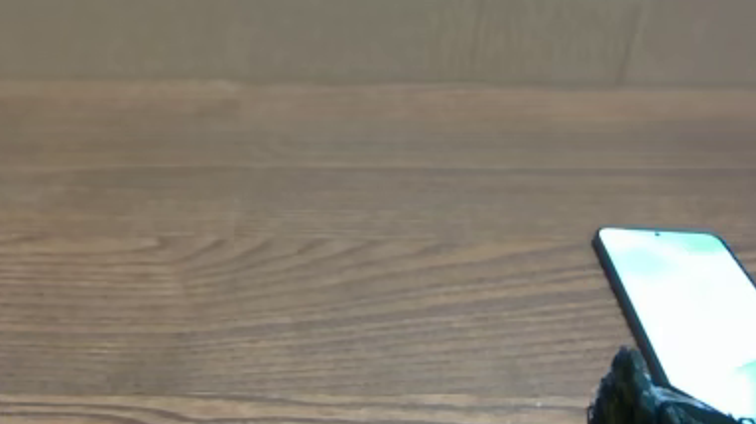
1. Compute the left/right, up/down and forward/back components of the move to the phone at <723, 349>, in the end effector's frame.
210 mm to the right, 147 mm down, 174 mm forward.
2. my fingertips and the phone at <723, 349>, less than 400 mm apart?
Yep.
